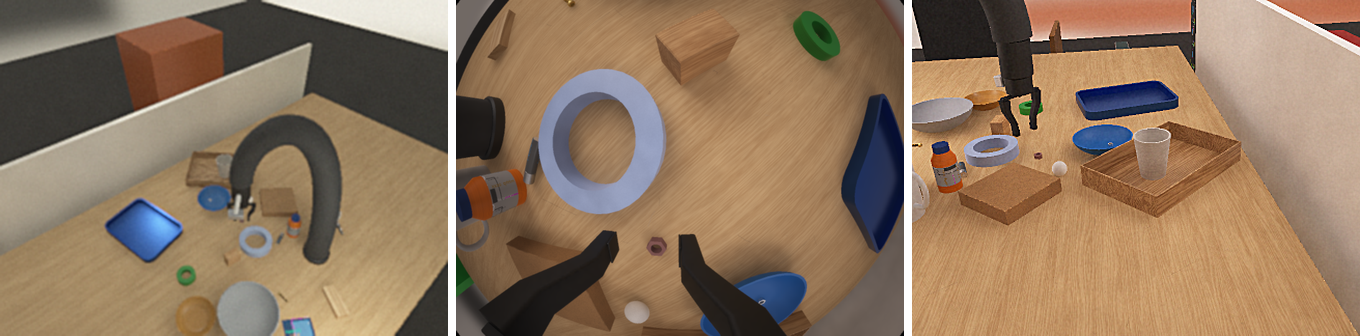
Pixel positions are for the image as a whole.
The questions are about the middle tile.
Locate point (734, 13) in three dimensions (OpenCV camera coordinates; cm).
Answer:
(5.6, -15.8, 12.0)

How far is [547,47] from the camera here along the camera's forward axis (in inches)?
4.87

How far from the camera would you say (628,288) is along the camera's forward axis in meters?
0.16

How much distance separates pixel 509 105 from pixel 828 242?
0.45 m

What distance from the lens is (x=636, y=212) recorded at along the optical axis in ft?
0.48

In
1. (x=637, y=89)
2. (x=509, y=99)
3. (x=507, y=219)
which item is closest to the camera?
(x=637, y=89)

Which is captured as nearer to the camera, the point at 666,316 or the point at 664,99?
the point at 664,99

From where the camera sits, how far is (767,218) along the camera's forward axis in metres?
0.15

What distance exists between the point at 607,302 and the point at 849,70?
1.475 feet

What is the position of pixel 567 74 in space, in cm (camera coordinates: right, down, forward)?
(-11.3, -9.4, 13.0)

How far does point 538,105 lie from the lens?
0.439ft

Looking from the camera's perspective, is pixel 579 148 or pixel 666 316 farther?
pixel 666 316

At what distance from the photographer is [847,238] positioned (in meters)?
0.15

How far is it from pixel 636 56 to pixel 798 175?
190 mm

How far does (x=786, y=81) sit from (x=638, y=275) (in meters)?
0.25

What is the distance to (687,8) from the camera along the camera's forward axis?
0.12 m

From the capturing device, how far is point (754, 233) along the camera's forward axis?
0.489 feet
